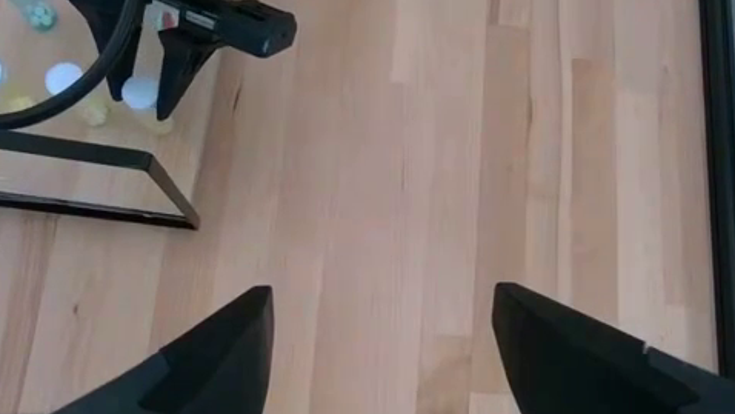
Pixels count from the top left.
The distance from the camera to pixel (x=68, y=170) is 38.9 cm.
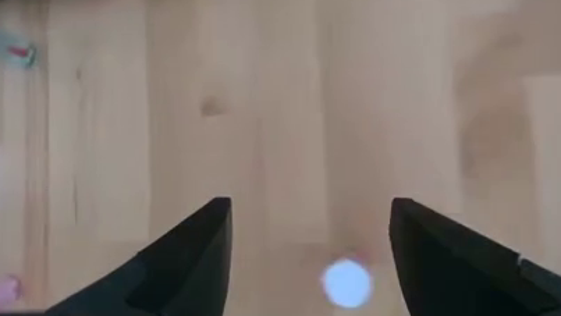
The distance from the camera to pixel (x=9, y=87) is 39.3 cm.
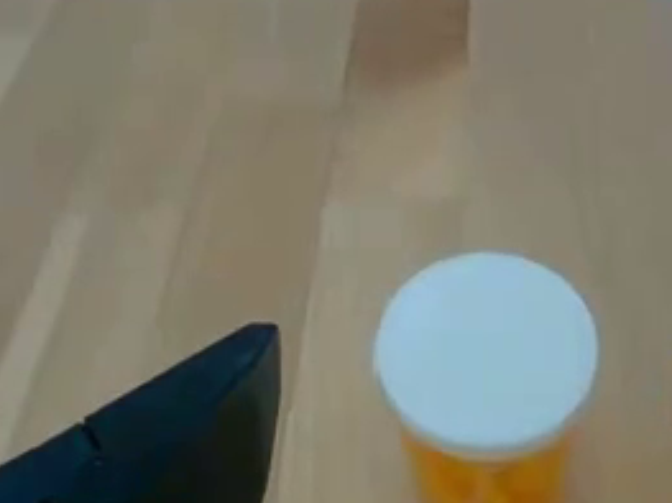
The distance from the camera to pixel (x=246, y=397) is 8.8 cm.
